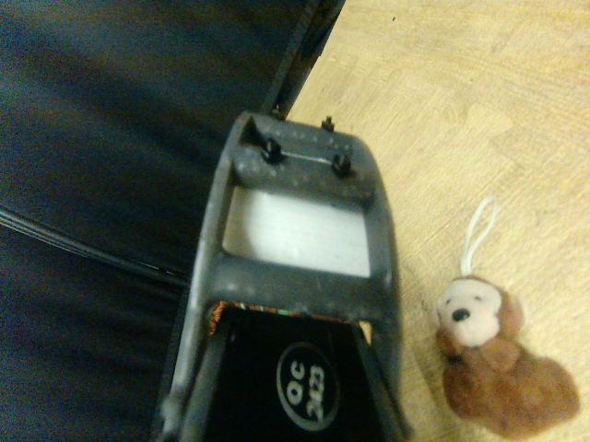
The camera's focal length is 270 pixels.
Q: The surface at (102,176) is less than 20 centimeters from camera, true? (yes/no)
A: no
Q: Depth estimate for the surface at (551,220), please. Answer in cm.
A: 14.7
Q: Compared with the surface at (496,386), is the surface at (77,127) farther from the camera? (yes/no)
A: yes
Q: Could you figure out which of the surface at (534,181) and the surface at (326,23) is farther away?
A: surface at (326,23)
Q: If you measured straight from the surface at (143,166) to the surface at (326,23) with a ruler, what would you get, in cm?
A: 39.0
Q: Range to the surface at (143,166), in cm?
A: 50.1
